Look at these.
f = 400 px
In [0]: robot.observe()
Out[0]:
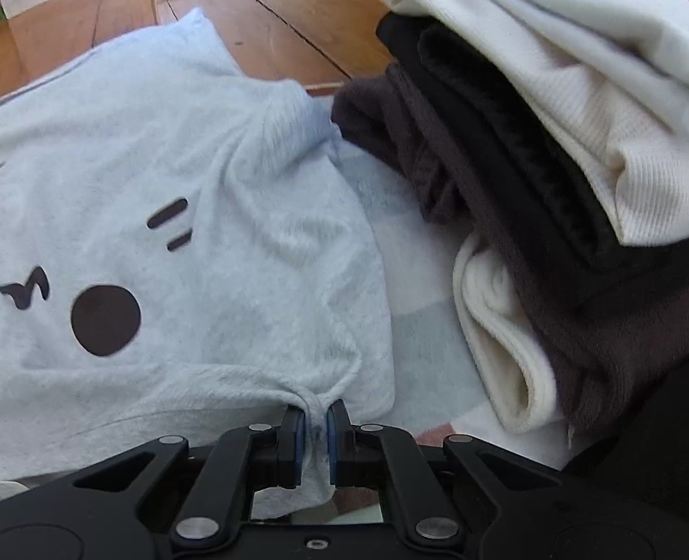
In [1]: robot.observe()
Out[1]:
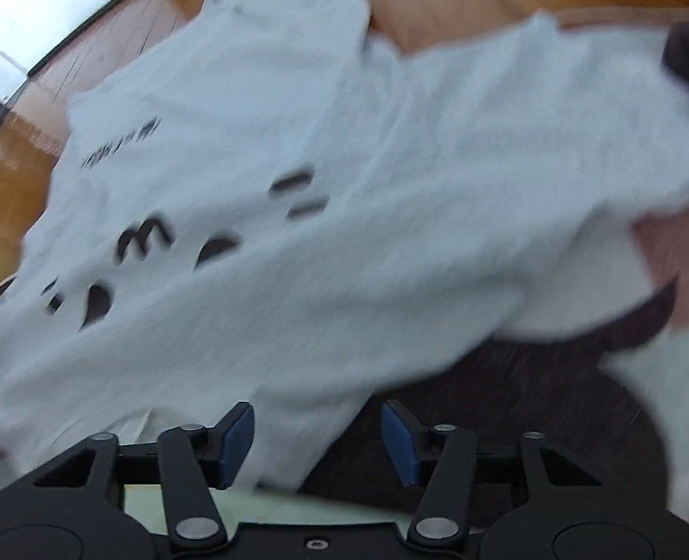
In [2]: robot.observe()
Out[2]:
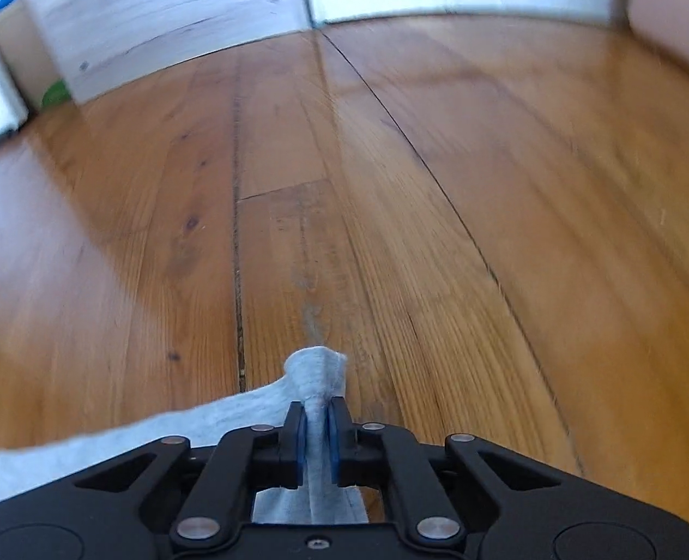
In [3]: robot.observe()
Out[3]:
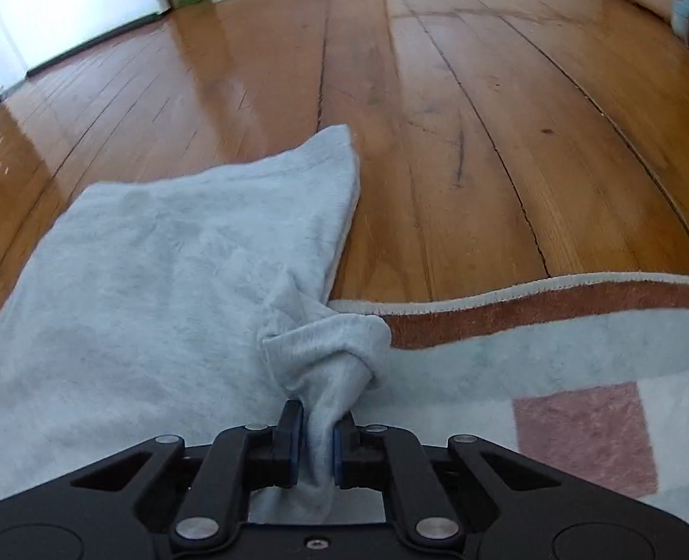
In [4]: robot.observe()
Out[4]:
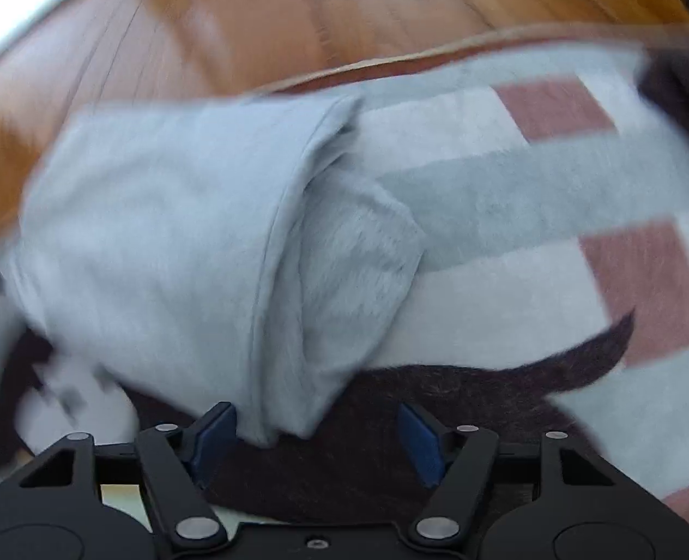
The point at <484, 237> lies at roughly one hundred ninety millimetres from the camera.
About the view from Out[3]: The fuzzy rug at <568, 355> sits one hundred eighty-four millimetres from the camera.
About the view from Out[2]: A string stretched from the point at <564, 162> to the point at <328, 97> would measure two hundred twenty-seven millimetres.
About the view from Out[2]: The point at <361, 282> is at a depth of two hundred seven millimetres.
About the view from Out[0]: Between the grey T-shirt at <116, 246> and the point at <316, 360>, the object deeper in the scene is the grey T-shirt at <116, 246>.
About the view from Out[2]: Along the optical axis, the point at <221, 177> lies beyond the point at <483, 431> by one hundred forty-eight millimetres.
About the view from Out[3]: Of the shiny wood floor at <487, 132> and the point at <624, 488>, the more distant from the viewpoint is the shiny wood floor at <487, 132>.
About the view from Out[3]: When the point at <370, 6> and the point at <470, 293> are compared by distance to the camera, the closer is the point at <470, 293>.
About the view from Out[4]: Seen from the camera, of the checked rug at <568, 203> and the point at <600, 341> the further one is the checked rug at <568, 203>.
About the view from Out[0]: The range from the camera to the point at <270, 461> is eighty-seven millimetres.
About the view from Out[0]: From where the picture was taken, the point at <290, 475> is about eighty-eight millimetres away.
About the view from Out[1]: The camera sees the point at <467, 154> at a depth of two hundred thirty-three millimetres.
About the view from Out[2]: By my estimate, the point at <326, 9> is five hundred sixty millimetres from the camera.
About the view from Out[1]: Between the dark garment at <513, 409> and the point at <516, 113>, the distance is one hundred eighty-two millimetres.
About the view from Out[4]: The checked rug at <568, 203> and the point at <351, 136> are one hundred twenty-eight millimetres apart.
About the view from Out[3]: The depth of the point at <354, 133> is three hundred thirty-one millimetres.
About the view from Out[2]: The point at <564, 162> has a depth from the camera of two hundred fifty-eight millimetres.
